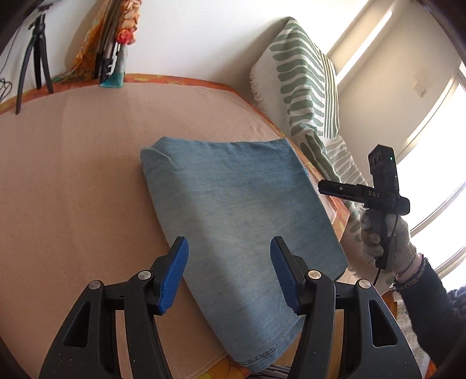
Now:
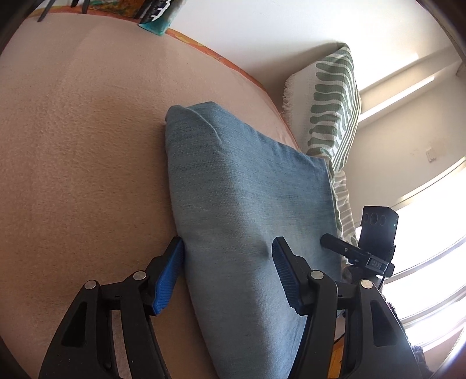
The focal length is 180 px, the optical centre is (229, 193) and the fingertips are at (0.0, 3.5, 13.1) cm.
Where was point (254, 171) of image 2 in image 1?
[207, 174]
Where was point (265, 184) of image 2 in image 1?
[219, 181]
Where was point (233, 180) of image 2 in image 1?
[186, 188]
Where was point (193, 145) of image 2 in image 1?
[158, 172]
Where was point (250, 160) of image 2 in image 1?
[202, 168]
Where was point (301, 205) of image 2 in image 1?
[264, 186]
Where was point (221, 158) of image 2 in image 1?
[176, 175]
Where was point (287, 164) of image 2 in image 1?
[243, 157]
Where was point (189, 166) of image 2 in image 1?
[159, 190]
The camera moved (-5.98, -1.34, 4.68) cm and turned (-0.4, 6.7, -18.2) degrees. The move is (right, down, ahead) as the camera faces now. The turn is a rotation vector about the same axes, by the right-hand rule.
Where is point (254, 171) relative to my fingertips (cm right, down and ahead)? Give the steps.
Same point in image 1: (207, 174)
Lens distortion: small
Without the rotation = (207, 174) rotated by (0.4, -6.7, 18.2) degrees = (193, 163)
Shift in x = 193 − 254 = -61 px
Pixels from centre = 193 − 229 = -36 px
Depth = (focal length × move right − pixels from centre × move ahead) / shift = (180 × (-5.98) − (-36) × 4.68) / (-61) = (-1076.4 − (-168.48)) / (-61) = -907.92 / (-61) = 14.9 cm
Right of the camera = (x − centre x) × depth / focal length = (254 − 229) × 14.9 / 180 = 2.1 cm
Down from the camera = (y − centre y) × depth / focal length = (171 − 193) × 14.9 / 180 = -1.8 cm
Offset = (right, down, depth) − fingertips = (2.1, -1.8, 14.9) − (0.0, 3.5, 13.1) = (2.1, -5.3, 1.8) cm
Between the fingers? no
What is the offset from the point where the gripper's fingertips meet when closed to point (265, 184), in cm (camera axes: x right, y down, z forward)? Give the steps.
Same point in image 1: (219, 181)
Lens distortion: small
Without the rotation = (219, 181) rotated by (0.4, -6.7, 18.2) degrees = (203, 174)
Shift in x = 203 − 265 = -62 px
Pixels from centre = 203 − 229 = -26 px
Depth = (focal length × move right − pixels from centre × move ahead) / shift = (180 × (-5.98) − (-26) × 4.68) / (-62) = (-1076.4 − (-121.68)) / (-62) = -954.72 / (-62) = 15.4 cm
Right of the camera = (x − centre x) × depth / focal length = (265 − 229) × 15.4 / 180 = 3.1 cm
Down from the camera = (y − centre y) × depth / focal length = (184 − 193) × 15.4 / 180 = -0.8 cm
Offset = (right, down, depth) − fingertips = (3.1, -0.8, 15.4) − (0.0, 3.5, 13.1) = (3.1, -4.3, 2.3) cm
Between the fingers? no
